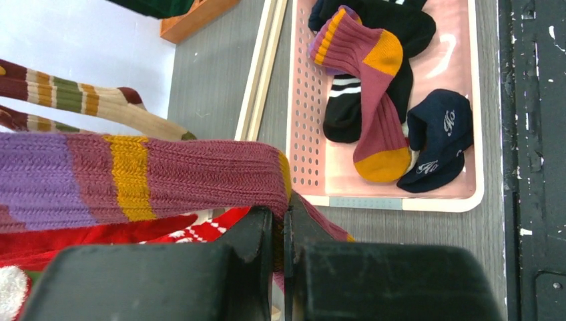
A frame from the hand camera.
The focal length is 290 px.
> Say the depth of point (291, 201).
13 centimetres
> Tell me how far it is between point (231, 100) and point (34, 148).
51 centimetres
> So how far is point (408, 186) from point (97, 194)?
31 centimetres
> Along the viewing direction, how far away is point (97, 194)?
10 centimetres
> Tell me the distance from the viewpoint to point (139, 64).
73 centimetres
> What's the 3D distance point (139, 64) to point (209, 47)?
20 centimetres
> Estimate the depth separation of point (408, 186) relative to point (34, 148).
23 centimetres
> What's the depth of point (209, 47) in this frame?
67 centimetres
